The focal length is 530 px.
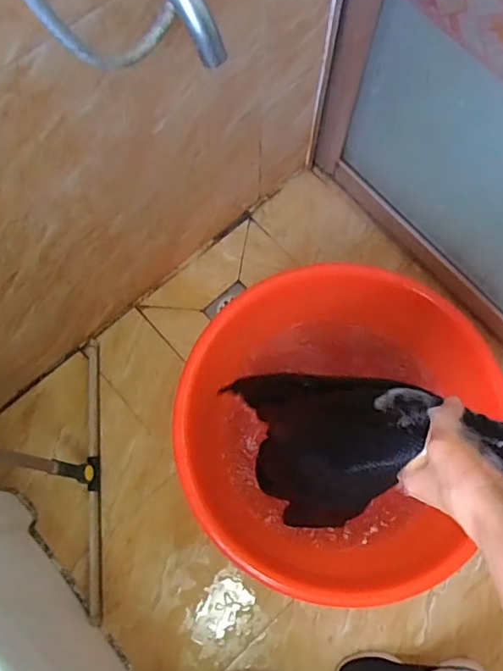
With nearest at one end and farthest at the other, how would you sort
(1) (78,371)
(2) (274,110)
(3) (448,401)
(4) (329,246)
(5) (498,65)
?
1. (3) (448,401)
2. (5) (498,65)
3. (2) (274,110)
4. (1) (78,371)
5. (4) (329,246)

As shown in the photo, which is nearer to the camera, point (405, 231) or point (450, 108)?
point (450, 108)

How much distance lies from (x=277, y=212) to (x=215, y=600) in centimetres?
76.7

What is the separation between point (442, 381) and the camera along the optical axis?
3.018ft

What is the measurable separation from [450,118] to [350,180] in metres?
0.299

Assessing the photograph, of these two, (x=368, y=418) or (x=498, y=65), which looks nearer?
(x=368, y=418)

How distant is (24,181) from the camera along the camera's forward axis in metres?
0.611

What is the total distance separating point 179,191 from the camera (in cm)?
88.5

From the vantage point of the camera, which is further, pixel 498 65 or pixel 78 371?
pixel 78 371

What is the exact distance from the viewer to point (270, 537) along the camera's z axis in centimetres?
85.5

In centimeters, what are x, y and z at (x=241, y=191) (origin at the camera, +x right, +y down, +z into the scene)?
(-1.8, -27.5, 102.8)

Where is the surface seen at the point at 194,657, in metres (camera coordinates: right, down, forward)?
(-0.096, 0.539, 0.871)

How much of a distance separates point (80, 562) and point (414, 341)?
699 millimetres

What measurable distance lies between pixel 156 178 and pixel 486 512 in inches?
25.83

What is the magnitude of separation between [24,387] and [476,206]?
867 mm

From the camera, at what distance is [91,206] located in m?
0.744

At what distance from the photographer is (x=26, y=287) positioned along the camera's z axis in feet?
2.573

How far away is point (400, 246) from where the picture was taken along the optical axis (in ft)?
3.460

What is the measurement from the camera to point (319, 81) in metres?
0.909

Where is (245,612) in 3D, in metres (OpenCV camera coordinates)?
(-0.009, 0.475, 0.893)

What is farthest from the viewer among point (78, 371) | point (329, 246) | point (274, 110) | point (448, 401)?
point (329, 246)

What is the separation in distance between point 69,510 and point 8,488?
4.76 inches

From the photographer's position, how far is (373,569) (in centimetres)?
81.3
